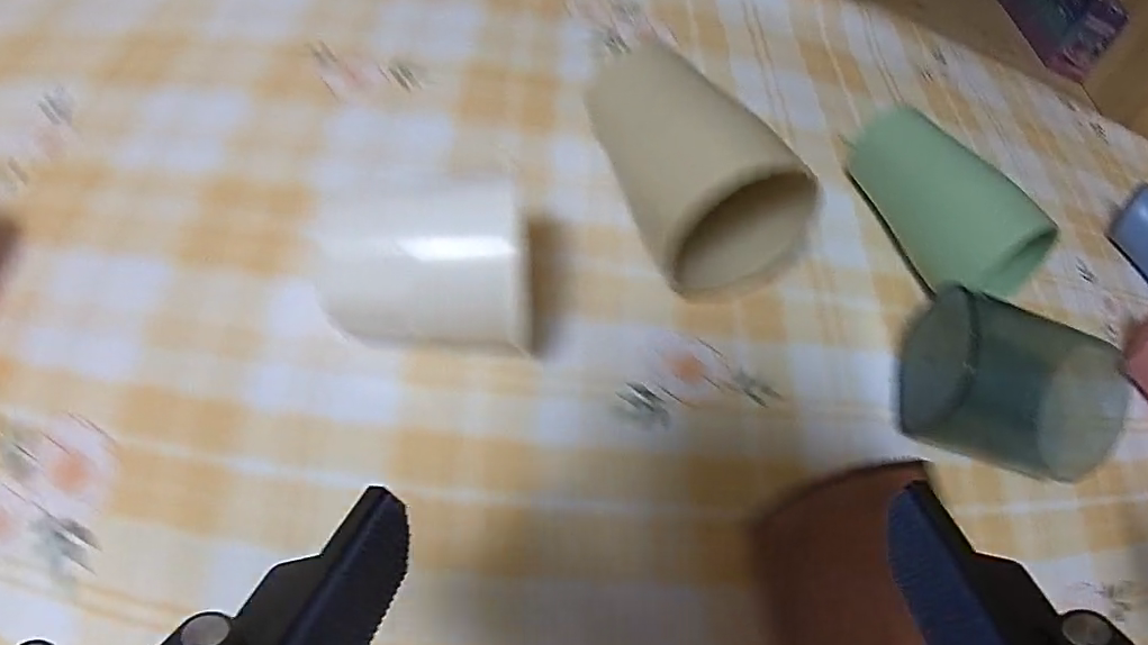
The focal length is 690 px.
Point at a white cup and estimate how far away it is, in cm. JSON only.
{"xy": [413, 262], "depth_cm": 20.7}
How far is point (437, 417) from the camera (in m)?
0.233
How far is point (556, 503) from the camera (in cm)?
22.8
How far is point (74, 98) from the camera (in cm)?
26.1
